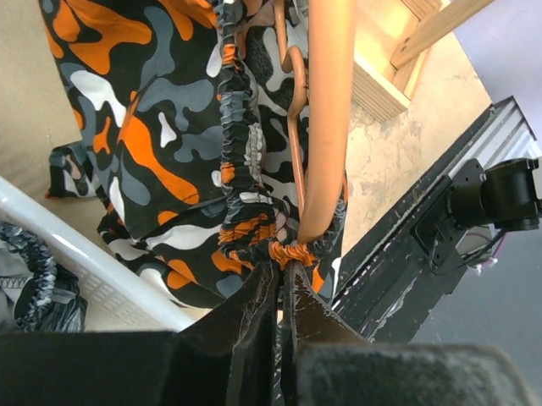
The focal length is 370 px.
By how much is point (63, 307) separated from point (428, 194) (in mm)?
465

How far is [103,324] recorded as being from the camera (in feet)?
0.995

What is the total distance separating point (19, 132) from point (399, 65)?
1.570 ft

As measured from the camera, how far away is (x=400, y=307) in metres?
0.453

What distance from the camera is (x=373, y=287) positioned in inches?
17.57

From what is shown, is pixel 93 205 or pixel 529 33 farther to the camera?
pixel 529 33

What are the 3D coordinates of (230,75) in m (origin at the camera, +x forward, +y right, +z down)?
(0.141, -0.015, -0.048)

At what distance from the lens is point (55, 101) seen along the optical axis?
1.128 feet

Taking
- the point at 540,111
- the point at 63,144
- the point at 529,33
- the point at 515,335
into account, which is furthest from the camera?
the point at 540,111

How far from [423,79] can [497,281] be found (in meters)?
0.343

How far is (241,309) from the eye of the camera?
0.091 m

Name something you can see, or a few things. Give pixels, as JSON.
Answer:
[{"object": "hanger", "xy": [328, 127]}]

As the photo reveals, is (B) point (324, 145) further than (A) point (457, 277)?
No

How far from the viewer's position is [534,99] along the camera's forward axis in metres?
0.637

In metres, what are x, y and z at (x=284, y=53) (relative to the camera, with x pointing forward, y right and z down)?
(0.139, 0.006, -0.057)

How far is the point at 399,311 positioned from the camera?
0.451 m

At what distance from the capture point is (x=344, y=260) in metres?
0.443

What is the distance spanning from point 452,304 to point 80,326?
0.457 metres
